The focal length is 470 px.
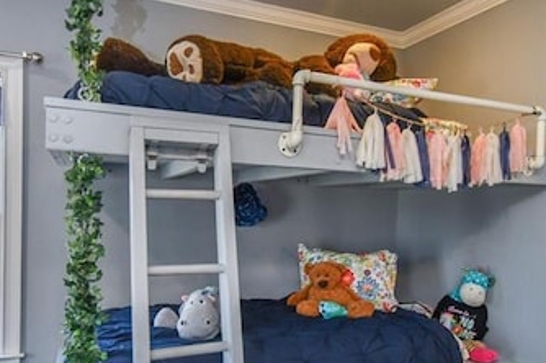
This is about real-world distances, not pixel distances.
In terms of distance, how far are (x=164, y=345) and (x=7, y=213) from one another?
1316 millimetres

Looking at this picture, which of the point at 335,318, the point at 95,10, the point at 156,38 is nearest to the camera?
the point at 95,10

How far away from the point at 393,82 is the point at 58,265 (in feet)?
7.17

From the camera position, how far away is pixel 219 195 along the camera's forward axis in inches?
67.3

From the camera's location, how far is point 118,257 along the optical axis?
295 centimetres

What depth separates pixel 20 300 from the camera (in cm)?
277

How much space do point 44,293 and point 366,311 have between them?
187 centimetres

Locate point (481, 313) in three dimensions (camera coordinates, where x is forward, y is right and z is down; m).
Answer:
(2.66, 1.24, 0.78)

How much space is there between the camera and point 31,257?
282 cm

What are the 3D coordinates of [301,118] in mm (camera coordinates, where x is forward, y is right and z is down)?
(1843, 118, -242)

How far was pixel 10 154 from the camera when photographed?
2776 millimetres

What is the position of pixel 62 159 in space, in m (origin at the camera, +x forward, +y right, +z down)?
(2.20, -0.93, -0.09)

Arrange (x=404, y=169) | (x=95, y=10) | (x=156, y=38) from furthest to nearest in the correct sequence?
1. (x=156, y=38)
2. (x=404, y=169)
3. (x=95, y=10)

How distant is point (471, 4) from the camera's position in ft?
9.60

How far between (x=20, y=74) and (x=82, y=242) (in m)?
1.61

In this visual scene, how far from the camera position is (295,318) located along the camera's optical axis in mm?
2563

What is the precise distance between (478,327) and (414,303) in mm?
603

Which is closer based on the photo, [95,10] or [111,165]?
[95,10]

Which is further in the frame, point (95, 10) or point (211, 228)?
point (211, 228)

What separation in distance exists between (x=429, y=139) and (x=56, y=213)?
216cm

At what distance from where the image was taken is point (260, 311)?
2.74m

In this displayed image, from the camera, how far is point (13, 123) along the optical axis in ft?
9.13

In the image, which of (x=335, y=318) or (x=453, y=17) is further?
(x=453, y=17)
